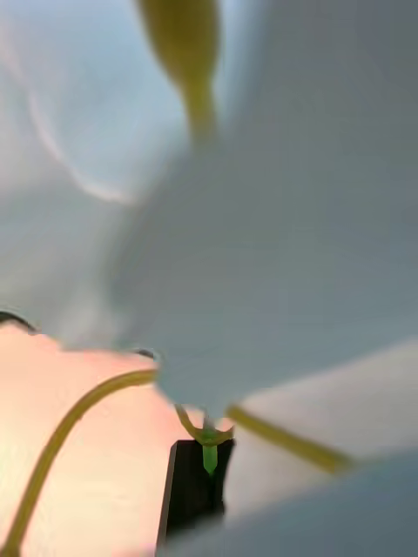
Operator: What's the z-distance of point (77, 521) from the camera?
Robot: 145mm
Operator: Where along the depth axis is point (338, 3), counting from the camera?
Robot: 113mm
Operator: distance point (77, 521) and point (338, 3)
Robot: 223mm
